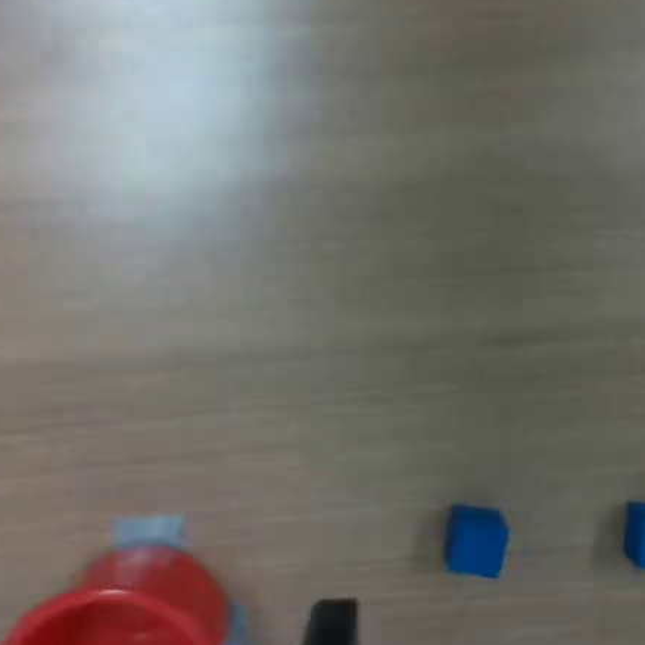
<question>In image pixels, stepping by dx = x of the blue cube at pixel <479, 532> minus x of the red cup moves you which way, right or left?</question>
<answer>right</answer>
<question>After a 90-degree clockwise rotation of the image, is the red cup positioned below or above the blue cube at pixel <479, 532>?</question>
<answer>above</answer>
